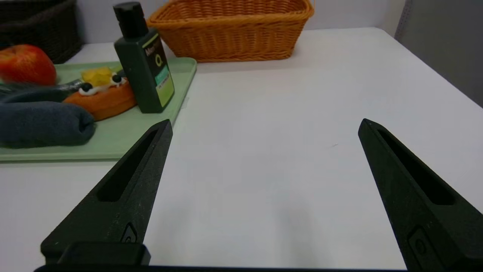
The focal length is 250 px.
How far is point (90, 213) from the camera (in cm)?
6.8
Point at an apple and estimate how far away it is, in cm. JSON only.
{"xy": [25, 63], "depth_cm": 39.0}
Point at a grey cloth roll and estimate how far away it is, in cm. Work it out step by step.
Position in the image: (39, 124)
Endpoints: (45, 101), (47, 145)
Apparent size = √((47 − 45)² + (145 − 101)²) = 44 px
True size ≈ 5.5 cm
Distance from the camera = focal length × true size / apparent size = 250 × 5.5 / 44 = 31.2 cm
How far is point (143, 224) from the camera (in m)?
0.085
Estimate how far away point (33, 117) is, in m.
0.285
